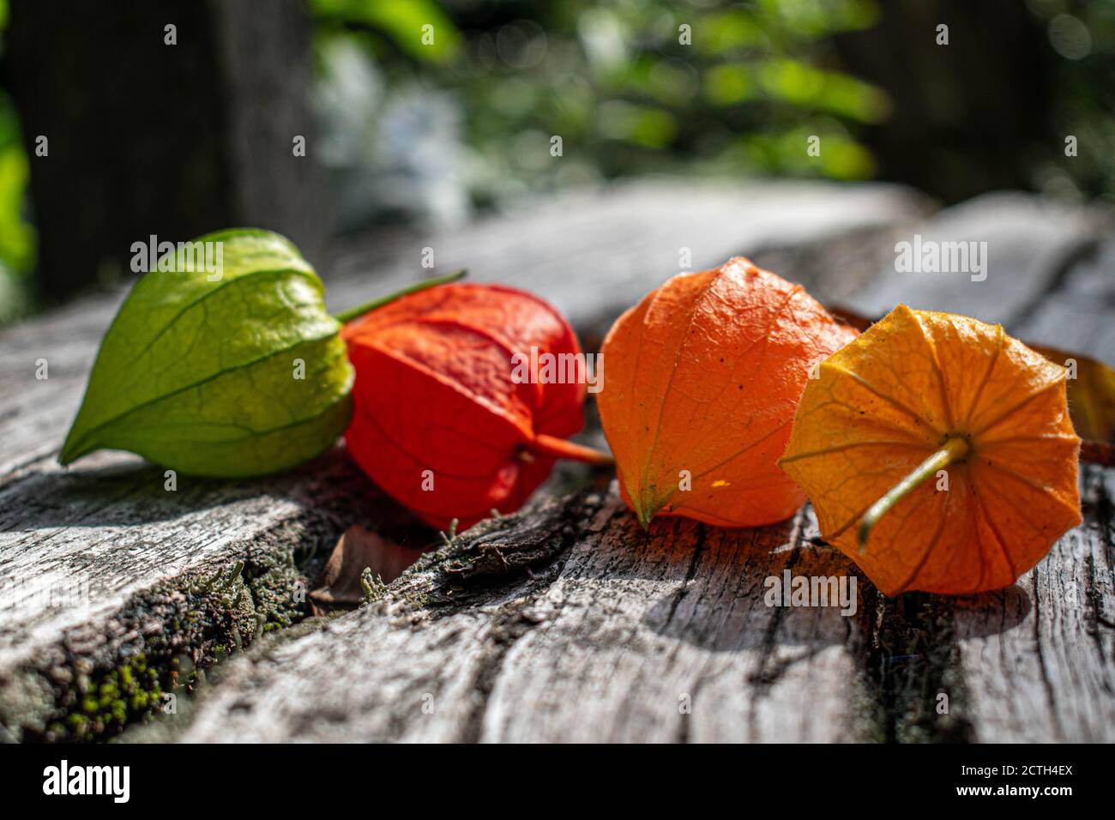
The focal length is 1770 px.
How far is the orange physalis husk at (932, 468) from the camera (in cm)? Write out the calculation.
Edge pixels: (781, 457), (1080, 457)
Actual size ~ 4.3 cm
Size in the image = 1080 - 781 = 299 px
Depth = focal length * actual size / size in the image = 1770 * 4.3 / 299 = 25.5 cm
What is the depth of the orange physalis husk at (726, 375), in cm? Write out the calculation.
Edge pixels: (738, 256), (738, 528)
Actual size ~ 4.2 cm
Size in the image = 528 - 256 = 272 px
Depth = focal length * actual size / size in the image = 1770 * 4.2 / 272 = 27.3 cm
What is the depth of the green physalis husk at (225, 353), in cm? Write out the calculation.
Edge pixels: (88, 377), (354, 377)
Actual size ~ 4.4 cm
Size in the image = 354 - 88 = 266 px
Depth = focal length * actual size / size in the image = 1770 * 4.4 / 266 = 29.3 cm
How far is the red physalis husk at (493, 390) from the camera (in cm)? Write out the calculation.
Edge pixels: (350, 456), (610, 456)
Actual size ~ 4.4 cm
Size in the image = 610 - 350 = 260 px
Depth = focal length * actual size / size in the image = 1770 * 4.4 / 260 = 30.0 cm
